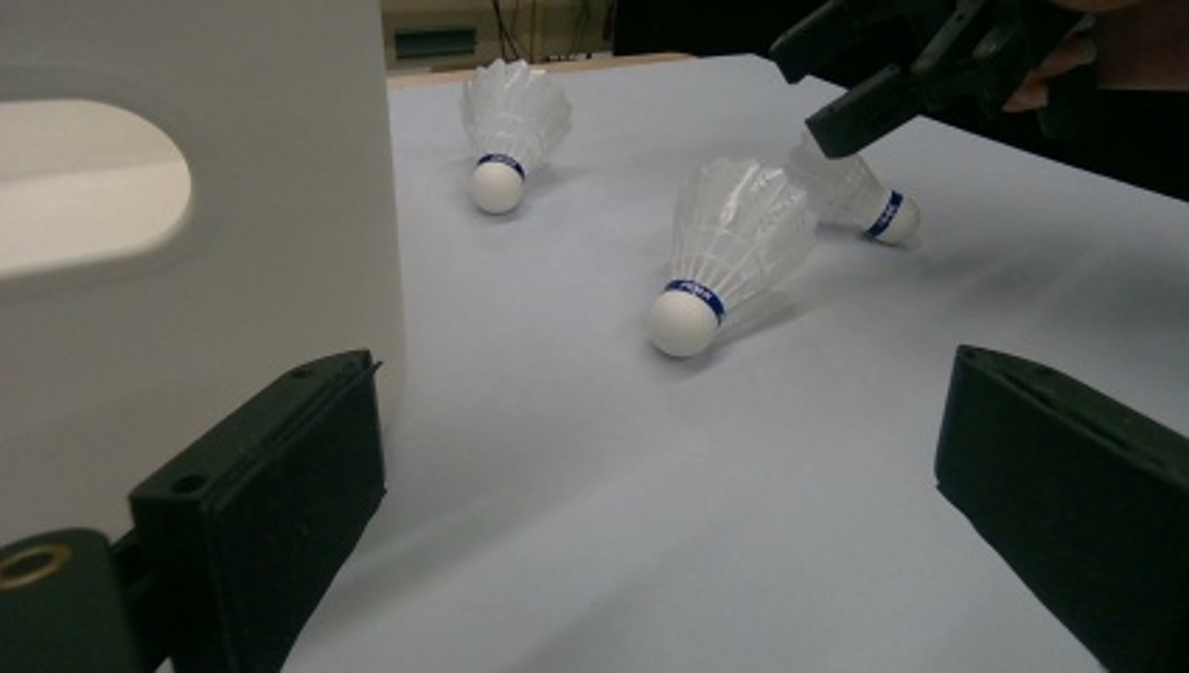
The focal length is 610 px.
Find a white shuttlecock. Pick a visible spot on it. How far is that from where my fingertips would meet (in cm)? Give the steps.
Where the fingertips would meet: at (647, 377), depth: about 11.4 cm
White shuttlecock: at (514, 102), depth: about 31.5 cm
Forward = object depth - fingertip depth = 31.5 - 11.4 = 20.1 cm
Right of the fingertips: about -5.1 cm
Down from the fingertips: about -12.9 cm
Distance = sqrt(forward^2 + right^2 + down^2) = sqrt(20.1^2 + (-5.1)^2 + (-12.9)^2) = 24.4 cm
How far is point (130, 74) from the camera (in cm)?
9.2
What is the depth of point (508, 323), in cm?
24.2
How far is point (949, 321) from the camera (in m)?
0.275
